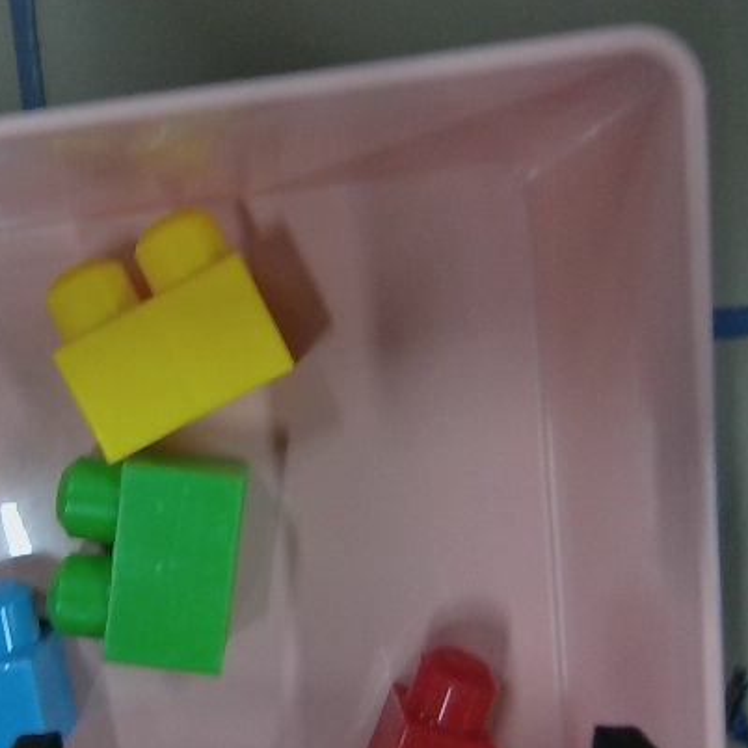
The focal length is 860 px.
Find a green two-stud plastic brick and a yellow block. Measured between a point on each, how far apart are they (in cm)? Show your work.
Green two-stud plastic brick: pixel (166, 512), depth ≈ 25.8 cm
Yellow block: pixel (162, 361), depth ≈ 25.1 cm
Offset across the image ≈ 4.4 cm
Depth offset = 25.8 - 25.1 = 0.7 cm
Total distance = √(offset across the image² + depth offset²) = √(4.4² + 0.7²) = 4.5 cm
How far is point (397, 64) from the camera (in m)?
0.173
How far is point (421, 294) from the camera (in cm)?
27.5
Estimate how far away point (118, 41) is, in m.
0.266
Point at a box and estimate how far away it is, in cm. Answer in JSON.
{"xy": [471, 233], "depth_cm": 27.1}
